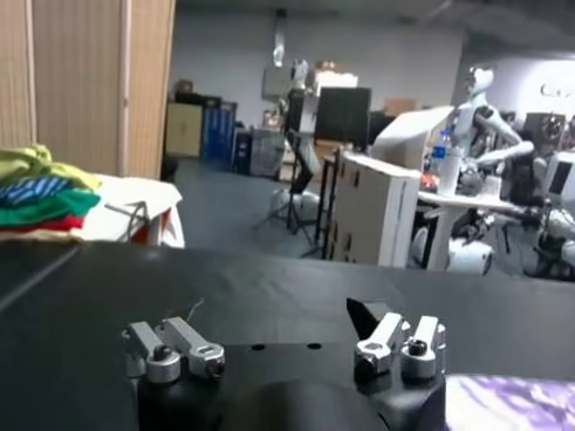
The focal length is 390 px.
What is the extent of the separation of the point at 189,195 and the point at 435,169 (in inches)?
135.11

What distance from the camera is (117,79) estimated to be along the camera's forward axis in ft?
6.398

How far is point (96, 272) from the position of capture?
544mm

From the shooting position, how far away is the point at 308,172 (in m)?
3.864

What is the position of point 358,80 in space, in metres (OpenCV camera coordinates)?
(1.292, -2.471, 7.126)

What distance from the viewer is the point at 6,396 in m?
0.307

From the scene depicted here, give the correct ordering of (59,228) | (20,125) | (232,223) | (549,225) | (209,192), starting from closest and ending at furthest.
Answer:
1. (59,228)
2. (549,225)
3. (20,125)
4. (232,223)
5. (209,192)

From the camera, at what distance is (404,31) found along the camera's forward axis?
685.7cm

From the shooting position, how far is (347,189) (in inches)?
74.40

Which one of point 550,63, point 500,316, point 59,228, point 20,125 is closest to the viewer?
point 500,316

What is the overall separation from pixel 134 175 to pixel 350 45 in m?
5.842

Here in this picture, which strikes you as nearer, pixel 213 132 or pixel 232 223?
pixel 232 223

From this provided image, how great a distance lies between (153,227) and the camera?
1202 millimetres

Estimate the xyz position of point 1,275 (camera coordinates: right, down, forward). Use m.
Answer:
(-0.394, 0.083, 0.501)

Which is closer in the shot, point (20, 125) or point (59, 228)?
point (59, 228)

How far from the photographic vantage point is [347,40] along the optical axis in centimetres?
696.9

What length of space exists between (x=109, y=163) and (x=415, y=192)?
1.591 meters

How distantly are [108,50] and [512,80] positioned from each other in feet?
21.741

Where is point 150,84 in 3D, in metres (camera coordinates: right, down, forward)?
(-0.830, -0.787, 2.268)

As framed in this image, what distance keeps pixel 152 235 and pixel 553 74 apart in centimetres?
729.2

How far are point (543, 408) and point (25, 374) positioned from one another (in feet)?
1.520

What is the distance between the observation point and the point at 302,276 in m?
0.621

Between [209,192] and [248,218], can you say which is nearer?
[248,218]
